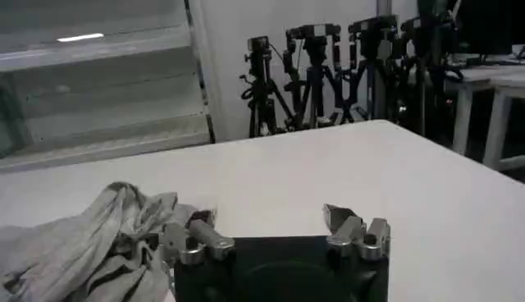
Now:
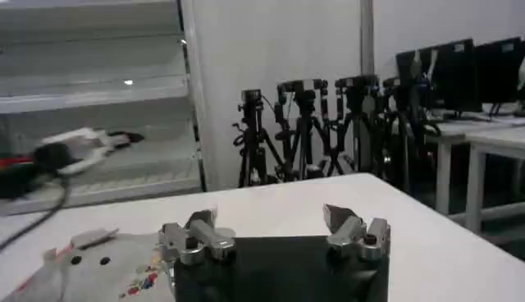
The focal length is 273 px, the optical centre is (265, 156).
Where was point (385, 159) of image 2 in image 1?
[400, 109]
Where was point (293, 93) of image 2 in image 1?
[303, 40]
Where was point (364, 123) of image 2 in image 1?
[379, 71]
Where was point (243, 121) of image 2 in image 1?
[250, 72]
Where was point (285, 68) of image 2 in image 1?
[294, 13]
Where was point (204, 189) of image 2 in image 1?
[213, 143]
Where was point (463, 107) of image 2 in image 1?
[490, 49]
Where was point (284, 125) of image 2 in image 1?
[293, 75]
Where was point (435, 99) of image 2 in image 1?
[459, 42]
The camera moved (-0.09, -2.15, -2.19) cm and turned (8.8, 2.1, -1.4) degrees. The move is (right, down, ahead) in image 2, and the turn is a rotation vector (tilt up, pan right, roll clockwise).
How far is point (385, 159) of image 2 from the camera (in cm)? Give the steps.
In image 1: (400, 109)
Lens distortion: small
Corrected for the turn = (400, 109) rotated by (-8.8, -2.1, 1.4) degrees = (387, 155)
Parallax in y = 155 - 159 = -4 px, too small to triangulate
Estimated depth ~ 123.0 cm
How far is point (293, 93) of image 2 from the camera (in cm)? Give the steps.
In image 1: (303, 40)
Lens distortion: small
Corrected for the turn = (303, 40) rotated by (-8.8, -2.1, 1.4) degrees = (293, 88)
Parallax in y = 88 - 93 = -5 px, too small to triangulate
Estimated depth ~ 131.4 cm
